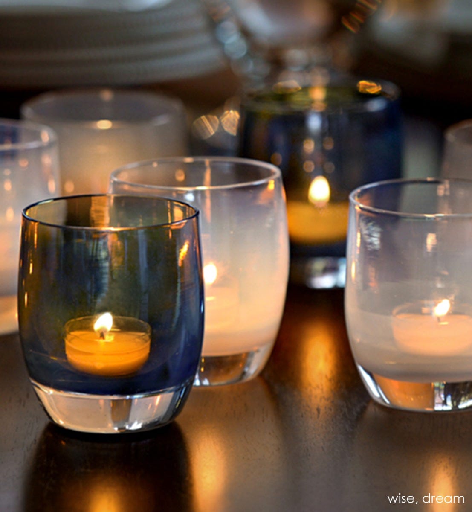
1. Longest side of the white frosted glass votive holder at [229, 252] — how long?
106 mm
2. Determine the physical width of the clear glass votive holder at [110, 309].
78 mm
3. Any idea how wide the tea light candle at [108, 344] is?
36 mm
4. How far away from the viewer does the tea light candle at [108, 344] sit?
628 mm
